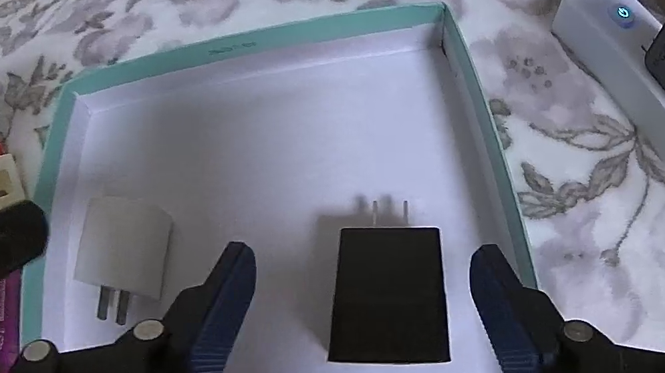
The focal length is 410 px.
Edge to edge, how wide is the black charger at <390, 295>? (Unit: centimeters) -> 3.9 centimeters
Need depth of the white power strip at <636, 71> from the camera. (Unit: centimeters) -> 17.5 centimeters
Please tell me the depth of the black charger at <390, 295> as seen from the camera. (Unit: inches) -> 5.3 inches
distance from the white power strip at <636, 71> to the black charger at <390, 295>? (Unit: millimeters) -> 164 millimeters
